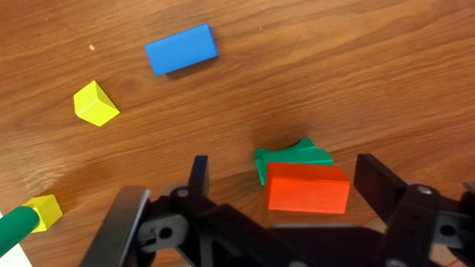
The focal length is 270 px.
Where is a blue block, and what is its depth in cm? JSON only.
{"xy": [185, 48], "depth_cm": 24.7}
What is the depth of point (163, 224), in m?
0.103
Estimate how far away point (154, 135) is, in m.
0.300
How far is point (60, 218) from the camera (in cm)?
33.2
